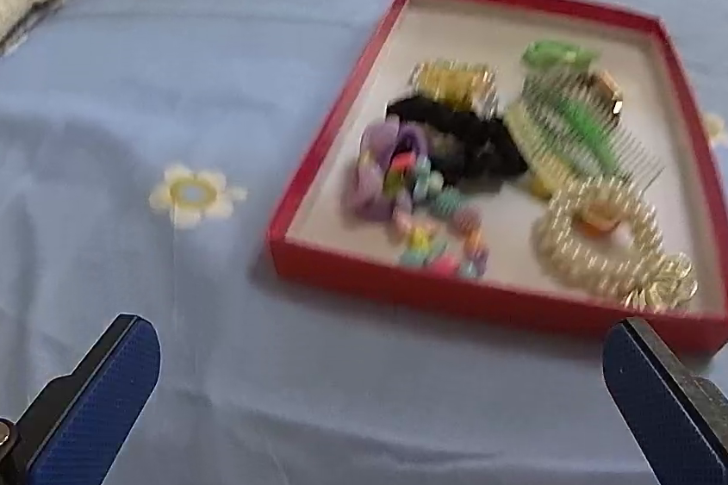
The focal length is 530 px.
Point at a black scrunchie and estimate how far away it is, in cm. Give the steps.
Pixel: (484, 156)
Opposite edges: (425, 95), (498, 180)
Size in pixels = sqrt((498 - 425)^2 + (180 - 95)^2) = 112 px
Physical size: about 6.0 cm
Distance from the camera = focal length * physical size / size in pixels = 530 * 6.0 / 112 = 28.4 cm
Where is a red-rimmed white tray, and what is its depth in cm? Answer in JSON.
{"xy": [345, 261], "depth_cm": 21.1}
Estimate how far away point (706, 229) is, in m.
0.243
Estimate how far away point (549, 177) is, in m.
0.265
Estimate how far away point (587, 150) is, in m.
0.270
